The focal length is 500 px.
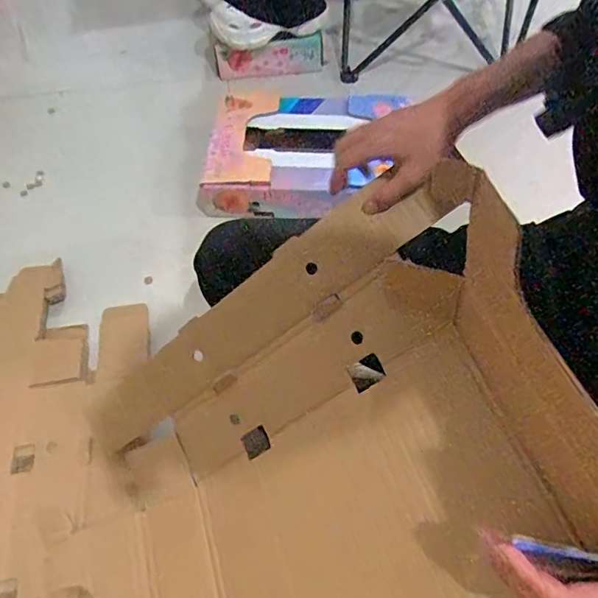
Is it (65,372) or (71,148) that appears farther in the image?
(71,148)

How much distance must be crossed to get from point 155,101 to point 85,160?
0.205m

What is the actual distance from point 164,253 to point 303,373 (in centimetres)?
44.9

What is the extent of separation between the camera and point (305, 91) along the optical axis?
3.975 ft

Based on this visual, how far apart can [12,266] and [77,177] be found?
230 millimetres

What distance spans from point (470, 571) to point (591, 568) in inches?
5.02

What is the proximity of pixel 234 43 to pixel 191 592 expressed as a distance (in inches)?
41.00

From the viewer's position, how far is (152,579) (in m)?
0.635

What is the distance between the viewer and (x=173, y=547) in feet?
2.122

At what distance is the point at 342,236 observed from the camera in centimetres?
56.7

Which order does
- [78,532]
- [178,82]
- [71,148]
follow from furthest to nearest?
[178,82] > [71,148] > [78,532]

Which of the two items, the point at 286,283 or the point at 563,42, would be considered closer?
the point at 563,42

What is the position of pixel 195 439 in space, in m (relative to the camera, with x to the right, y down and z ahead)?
(-0.138, 0.188, 0.667)

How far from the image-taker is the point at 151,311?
2.880ft

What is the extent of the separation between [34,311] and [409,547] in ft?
2.322

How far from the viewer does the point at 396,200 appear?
544mm

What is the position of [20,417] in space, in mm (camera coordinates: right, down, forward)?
(-425, 181, 762)

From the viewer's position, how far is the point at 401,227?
54.6 cm

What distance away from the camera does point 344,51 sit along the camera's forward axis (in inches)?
47.16

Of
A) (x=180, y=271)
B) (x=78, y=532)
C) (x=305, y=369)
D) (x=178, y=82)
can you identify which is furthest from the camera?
(x=178, y=82)

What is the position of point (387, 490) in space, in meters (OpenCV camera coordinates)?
(0.093, 0.201, 0.522)

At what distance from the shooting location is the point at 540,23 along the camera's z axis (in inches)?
40.97
